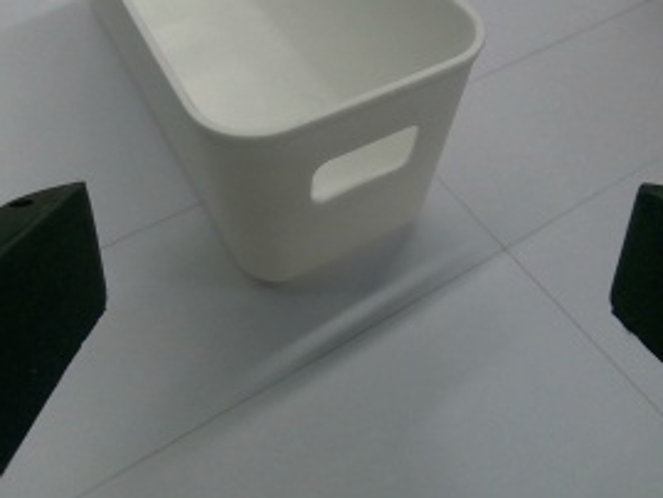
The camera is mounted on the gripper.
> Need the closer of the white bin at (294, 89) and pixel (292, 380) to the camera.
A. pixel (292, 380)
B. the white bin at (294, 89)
A. pixel (292, 380)
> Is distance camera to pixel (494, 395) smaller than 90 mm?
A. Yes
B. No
B. No
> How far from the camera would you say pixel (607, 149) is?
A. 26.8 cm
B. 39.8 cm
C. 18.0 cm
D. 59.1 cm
A. 26.8 cm
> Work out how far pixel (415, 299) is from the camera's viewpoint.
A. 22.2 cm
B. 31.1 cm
A. 22.2 cm
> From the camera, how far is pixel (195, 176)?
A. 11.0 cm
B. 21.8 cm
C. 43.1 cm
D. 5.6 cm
B. 21.8 cm
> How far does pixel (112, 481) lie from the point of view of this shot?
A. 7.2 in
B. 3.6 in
A. 7.2 in
